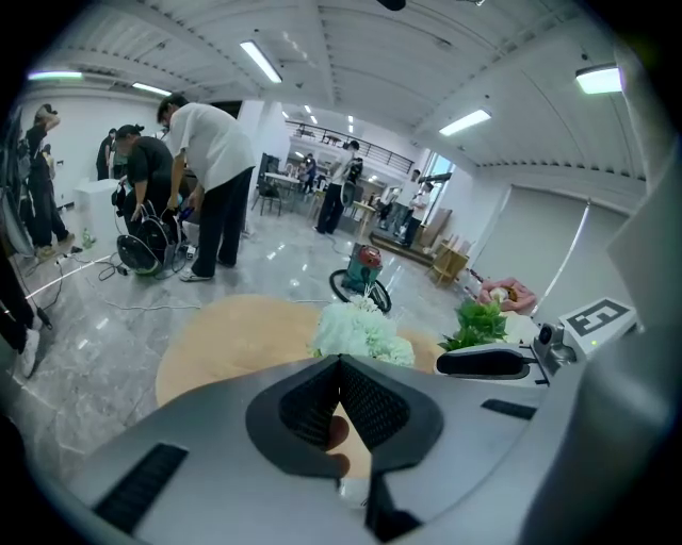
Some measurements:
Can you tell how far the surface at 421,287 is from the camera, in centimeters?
233.1
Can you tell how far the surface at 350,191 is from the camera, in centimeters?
265.2
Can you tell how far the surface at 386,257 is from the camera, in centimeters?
303.0
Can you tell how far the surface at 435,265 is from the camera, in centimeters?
273.3
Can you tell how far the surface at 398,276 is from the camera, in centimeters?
242.4
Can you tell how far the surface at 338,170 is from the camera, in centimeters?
251.3
